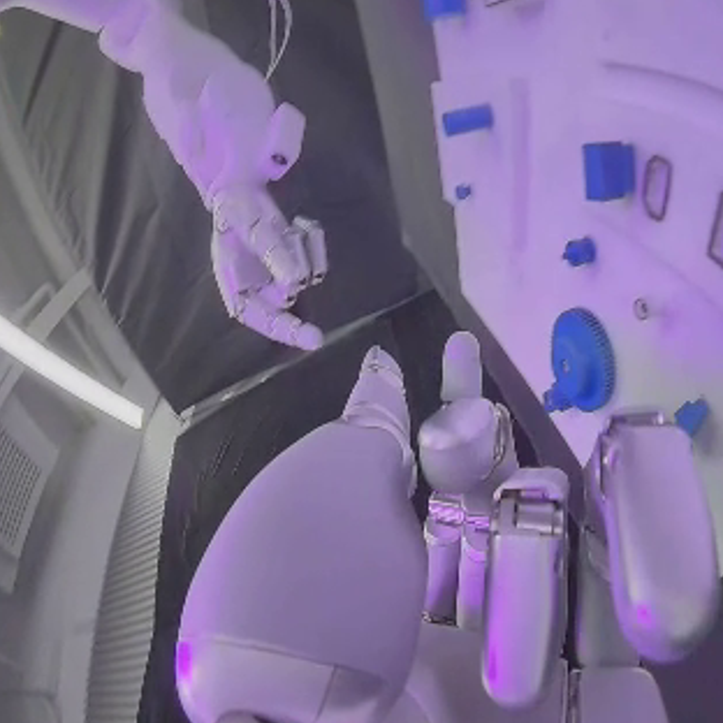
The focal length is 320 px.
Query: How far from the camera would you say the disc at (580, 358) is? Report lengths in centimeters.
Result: 18 centimeters or so.
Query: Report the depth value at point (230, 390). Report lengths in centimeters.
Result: The depth is 141 centimeters.
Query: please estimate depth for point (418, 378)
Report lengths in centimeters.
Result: Its depth is about 100 centimeters.
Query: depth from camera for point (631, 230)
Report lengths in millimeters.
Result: Approximately 118 millimeters.
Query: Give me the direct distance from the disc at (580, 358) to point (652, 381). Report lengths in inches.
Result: That's roughly 2 inches.
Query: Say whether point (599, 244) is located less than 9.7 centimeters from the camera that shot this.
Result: no
